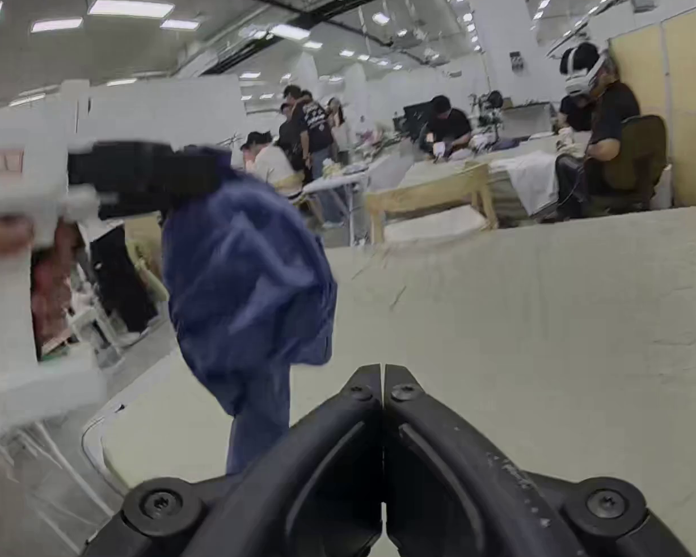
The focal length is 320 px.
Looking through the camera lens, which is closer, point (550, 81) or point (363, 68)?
point (550, 81)

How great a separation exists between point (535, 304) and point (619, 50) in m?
3.009

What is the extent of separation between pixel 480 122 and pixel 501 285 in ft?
19.703

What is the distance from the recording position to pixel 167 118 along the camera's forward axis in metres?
4.624

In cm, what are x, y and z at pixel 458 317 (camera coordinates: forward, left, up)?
(73.9, -26.2, -9.9)

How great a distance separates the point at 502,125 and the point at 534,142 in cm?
335.8

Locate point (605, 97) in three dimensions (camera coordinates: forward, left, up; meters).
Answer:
(1.058, -1.267, 0.858)

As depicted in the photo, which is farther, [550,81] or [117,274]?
[550,81]

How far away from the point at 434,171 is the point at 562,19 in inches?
225.56

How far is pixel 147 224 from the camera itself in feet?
9.817

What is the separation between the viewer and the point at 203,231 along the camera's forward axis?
0.715 ft

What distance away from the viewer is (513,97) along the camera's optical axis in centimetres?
487.4

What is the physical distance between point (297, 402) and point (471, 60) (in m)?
7.285

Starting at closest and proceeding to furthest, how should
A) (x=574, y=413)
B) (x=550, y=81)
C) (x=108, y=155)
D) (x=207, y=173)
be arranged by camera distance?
1. (x=108, y=155)
2. (x=207, y=173)
3. (x=574, y=413)
4. (x=550, y=81)

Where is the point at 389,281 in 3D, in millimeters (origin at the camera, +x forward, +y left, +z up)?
(1014, -130, -10)

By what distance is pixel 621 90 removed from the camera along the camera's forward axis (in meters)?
0.999

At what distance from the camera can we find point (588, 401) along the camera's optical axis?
41.1 centimetres

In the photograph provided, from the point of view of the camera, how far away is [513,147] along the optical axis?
8.158ft

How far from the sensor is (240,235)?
0.220 metres

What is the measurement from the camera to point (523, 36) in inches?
165.80

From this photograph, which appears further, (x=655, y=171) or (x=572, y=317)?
(x=655, y=171)

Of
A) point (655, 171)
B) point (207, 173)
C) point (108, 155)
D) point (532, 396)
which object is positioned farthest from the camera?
point (655, 171)

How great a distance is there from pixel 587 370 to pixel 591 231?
2.013ft
